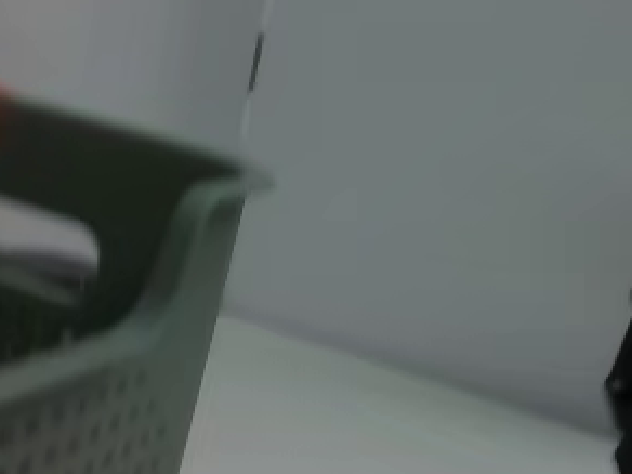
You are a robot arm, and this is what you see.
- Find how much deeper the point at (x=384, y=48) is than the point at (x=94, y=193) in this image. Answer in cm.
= 45.2
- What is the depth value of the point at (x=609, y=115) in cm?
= 84.3
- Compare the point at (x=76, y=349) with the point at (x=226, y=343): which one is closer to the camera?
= point at (x=76, y=349)
